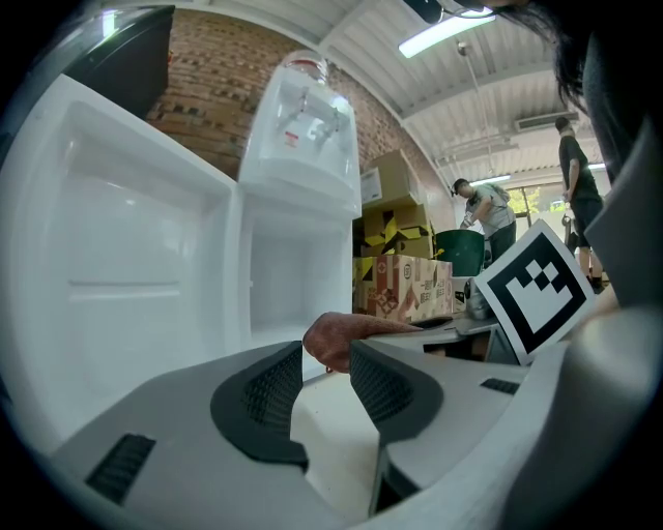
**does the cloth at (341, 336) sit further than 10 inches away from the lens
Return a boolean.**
False

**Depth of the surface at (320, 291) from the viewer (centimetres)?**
Around 47.8 centimetres

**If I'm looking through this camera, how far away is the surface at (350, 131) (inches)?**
Around 15.7 inches

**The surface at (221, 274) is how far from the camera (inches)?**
Around 8.0 inches

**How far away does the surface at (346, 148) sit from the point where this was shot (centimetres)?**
Around 39.4 centimetres

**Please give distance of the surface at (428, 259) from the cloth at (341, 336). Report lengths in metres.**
Around 0.573 metres

